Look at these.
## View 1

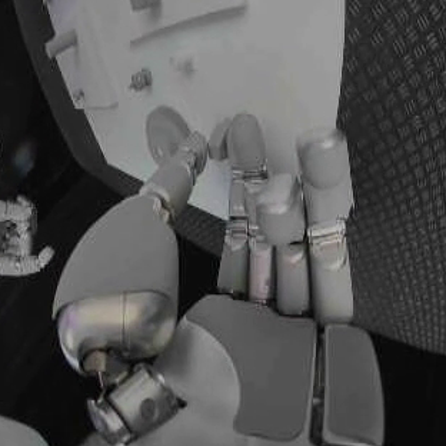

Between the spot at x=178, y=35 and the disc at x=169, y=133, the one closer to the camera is the spot at x=178, y=35.
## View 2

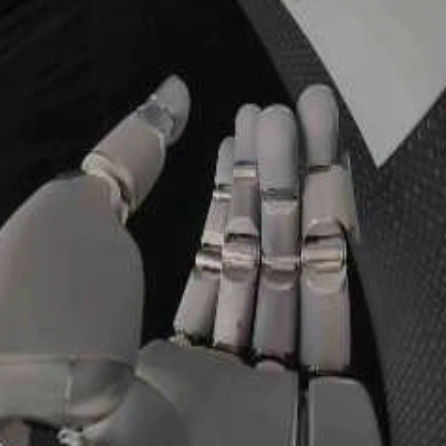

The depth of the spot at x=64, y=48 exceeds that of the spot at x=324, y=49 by 63 cm.
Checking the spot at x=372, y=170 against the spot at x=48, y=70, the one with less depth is the spot at x=372, y=170.
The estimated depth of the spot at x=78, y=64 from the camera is 83 cm.
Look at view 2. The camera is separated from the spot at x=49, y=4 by 94 cm.
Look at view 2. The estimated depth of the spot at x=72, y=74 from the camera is 82 cm.
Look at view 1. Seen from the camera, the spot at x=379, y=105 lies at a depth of 8 cm.
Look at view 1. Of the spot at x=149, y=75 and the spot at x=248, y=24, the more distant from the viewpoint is the spot at x=149, y=75.
